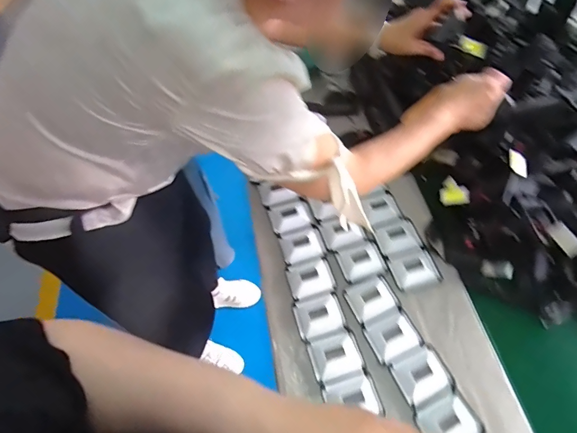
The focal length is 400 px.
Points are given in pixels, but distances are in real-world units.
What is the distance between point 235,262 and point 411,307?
104.3 centimetres

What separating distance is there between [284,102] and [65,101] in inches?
11.06

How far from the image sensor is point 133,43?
0.417 m

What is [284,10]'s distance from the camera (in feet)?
1.539

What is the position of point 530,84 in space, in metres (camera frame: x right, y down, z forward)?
(0.493, -0.269, 0.816)

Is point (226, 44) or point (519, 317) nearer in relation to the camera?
point (226, 44)

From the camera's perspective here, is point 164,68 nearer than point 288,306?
Yes

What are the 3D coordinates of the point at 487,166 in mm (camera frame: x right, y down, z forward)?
(394, -99, 790)

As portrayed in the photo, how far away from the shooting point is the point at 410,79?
0.831 m

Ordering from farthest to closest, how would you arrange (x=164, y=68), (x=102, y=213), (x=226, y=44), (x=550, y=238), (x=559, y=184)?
(x=559, y=184) > (x=550, y=238) > (x=102, y=213) > (x=164, y=68) > (x=226, y=44)

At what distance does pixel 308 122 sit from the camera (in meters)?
0.475

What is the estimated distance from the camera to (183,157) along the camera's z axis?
1.905 ft

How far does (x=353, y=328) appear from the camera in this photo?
0.648 metres

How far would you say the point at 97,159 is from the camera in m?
0.508

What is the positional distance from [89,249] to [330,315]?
0.416 m

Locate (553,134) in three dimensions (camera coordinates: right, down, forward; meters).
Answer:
(0.505, -0.156, 0.761)

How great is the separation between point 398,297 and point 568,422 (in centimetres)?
32.7

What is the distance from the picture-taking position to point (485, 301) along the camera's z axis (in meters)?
0.696

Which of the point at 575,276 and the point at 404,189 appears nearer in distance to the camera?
the point at 575,276

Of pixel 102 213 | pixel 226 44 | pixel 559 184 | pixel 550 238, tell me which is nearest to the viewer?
pixel 226 44

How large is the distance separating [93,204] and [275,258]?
1.064 feet

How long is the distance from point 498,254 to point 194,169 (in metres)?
0.934

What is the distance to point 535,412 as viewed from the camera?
65.5 centimetres
